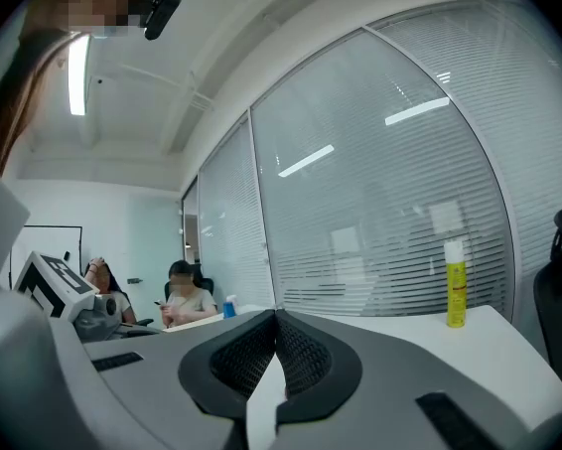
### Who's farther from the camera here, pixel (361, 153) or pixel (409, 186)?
pixel (361, 153)

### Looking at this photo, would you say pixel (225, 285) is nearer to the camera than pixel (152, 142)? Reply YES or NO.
YES

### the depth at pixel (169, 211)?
roughly 85.5 in

